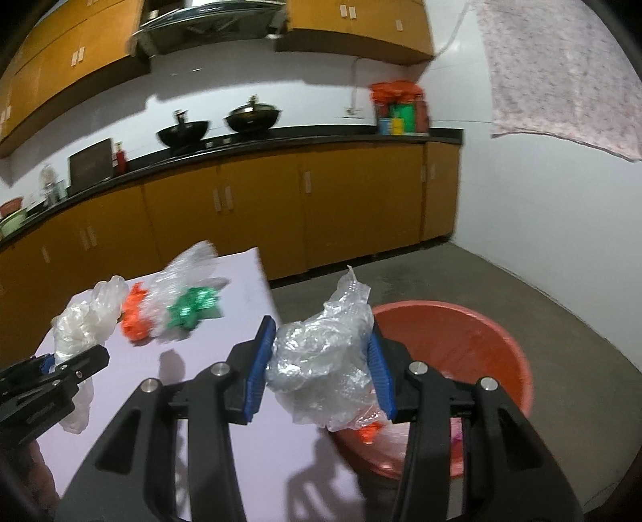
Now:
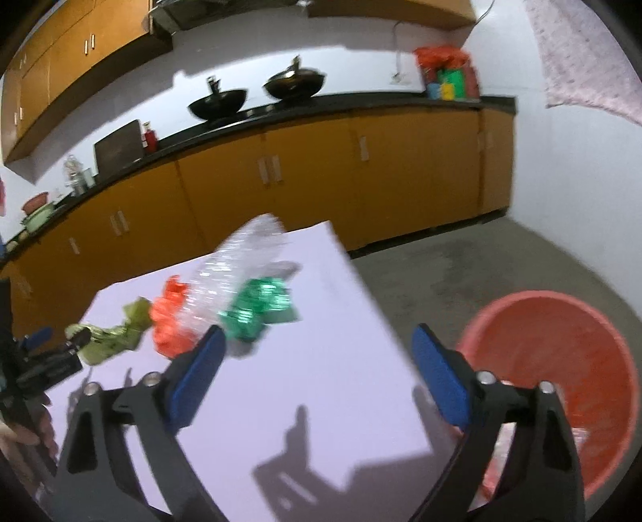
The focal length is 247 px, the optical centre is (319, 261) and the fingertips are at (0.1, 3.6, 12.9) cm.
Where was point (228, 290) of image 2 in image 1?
[174, 292]
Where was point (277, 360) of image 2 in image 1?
[203, 341]
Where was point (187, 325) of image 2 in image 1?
[146, 315]
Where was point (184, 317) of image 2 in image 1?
[144, 309]
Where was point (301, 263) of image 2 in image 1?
[231, 279]
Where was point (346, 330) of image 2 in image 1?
[250, 323]
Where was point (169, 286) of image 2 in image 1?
[134, 289]
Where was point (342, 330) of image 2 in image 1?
[248, 323]
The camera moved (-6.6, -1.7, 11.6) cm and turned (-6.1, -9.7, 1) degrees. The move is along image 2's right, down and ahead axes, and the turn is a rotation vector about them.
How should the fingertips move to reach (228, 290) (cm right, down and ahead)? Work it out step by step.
Match in image 1: (174, 292)
Lens distortion: too large to triangulate
Depth by eye ≈ 23.9 cm
Right of the camera ≈ -9.3 cm
Down from the camera ≈ 2.9 cm
Offset = (right, down, depth) − fingertips = (-9.3, 2.9, 23.9) − (0.1, 3.6, 12.9) = (-9.4, -0.7, 11.0) cm
Is that point where the fingertips would close? no
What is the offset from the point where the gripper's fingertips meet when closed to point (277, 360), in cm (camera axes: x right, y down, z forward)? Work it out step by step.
Match in image 1: (203, 341)
Lens distortion: too large to triangulate
Depth by eye ≈ 23.6 cm
Right of the camera ≈ -4.3 cm
Down from the camera ≈ 10.1 cm
Offset = (right, down, depth) − fingertips = (-4.3, 10.1, 23.6) − (0.1, 3.6, 12.9) = (-4.4, 6.5, 10.7) cm
Is that point where the fingertips would close? no
